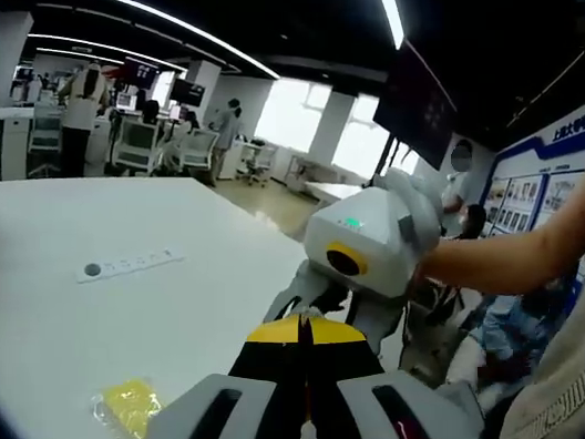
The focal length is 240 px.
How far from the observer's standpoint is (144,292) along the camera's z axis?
1.281ft

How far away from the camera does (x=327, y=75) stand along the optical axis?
13.448 ft

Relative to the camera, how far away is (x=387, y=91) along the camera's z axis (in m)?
0.652

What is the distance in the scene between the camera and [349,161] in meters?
4.762

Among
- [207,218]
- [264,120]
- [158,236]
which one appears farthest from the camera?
[264,120]

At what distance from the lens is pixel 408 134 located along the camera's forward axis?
2.563 feet

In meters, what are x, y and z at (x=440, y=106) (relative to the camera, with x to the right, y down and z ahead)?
(0.658, -0.497, 0.805)

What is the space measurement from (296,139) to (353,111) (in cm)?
147.0

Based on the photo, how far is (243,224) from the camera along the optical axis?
34.58 inches

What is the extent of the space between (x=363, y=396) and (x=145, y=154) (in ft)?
8.863

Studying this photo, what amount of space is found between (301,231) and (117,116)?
3052 millimetres

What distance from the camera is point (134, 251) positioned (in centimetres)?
48.5

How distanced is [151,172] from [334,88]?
4.296 meters

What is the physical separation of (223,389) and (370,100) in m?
5.329

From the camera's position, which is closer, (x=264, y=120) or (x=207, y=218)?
(x=207, y=218)

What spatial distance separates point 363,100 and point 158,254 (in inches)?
200.89

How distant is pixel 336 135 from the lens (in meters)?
4.819

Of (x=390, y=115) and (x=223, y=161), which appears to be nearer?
(x=390, y=115)

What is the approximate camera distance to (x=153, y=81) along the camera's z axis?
2.469m

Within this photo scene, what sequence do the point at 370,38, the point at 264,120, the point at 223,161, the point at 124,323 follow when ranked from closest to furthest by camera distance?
the point at 124,323, the point at 370,38, the point at 223,161, the point at 264,120

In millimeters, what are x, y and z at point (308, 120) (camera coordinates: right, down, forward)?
(353, -2267, 5027)

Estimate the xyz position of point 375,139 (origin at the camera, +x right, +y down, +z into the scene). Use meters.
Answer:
(1.713, -1.667, 4.467)

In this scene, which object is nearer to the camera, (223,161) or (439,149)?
(439,149)
